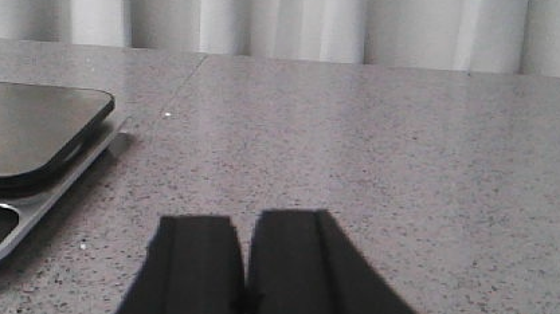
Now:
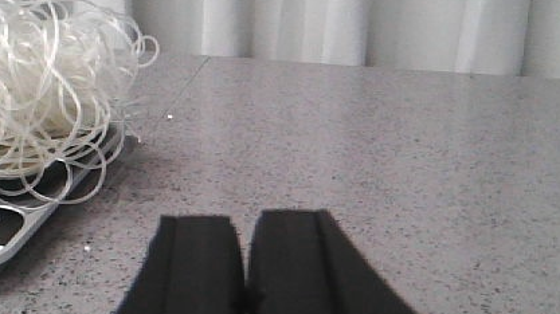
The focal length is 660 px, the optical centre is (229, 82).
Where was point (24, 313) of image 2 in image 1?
[19, 311]
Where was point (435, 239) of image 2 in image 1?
[433, 237]
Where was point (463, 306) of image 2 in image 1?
[461, 305]
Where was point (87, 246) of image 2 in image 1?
[83, 244]
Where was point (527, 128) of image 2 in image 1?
[525, 126]
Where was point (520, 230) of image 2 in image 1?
[518, 228]
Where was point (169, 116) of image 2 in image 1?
[167, 113]
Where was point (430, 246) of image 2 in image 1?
[427, 244]
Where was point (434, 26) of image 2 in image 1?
[432, 24]
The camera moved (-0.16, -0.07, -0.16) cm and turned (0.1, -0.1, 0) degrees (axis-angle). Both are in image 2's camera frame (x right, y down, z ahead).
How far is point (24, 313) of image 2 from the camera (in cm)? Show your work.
Match in image 1: (19, 311)
Lens distortion: small
With the camera's turn undone = (19, 311) rotated by (-0.1, 0.1, 0) degrees = (20, 312)
Shift in x = 20 − 24 = -4 px, too small to triangulate
Depth by eye ≈ 29.1 cm
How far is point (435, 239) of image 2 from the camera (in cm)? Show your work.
Match in image 1: (433, 237)
Lens distortion: small
With the camera's turn undone = (433, 237) rotated by (-0.1, 0.1, 0) degrees = (434, 238)
Shift in x = 434 − 435 = -1 px, too small to triangulate
Depth by eye ≈ 36.2 cm
